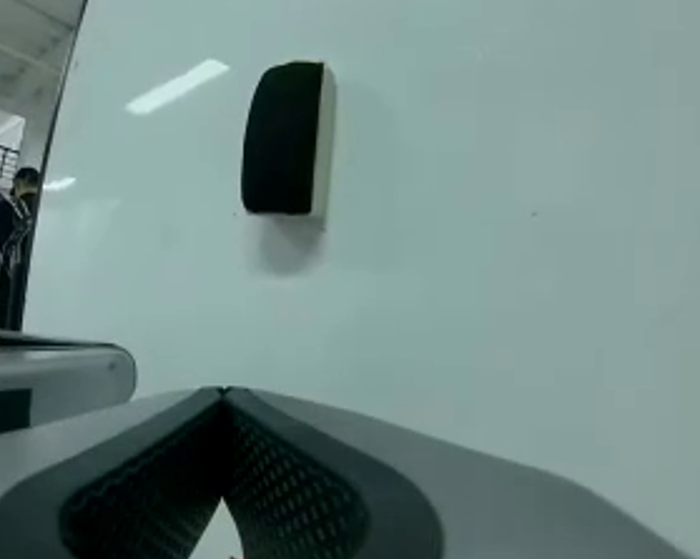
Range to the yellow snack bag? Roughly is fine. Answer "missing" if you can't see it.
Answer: missing
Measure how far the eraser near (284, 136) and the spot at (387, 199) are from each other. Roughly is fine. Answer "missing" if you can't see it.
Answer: about 75 millimetres
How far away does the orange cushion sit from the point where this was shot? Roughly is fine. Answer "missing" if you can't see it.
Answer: missing
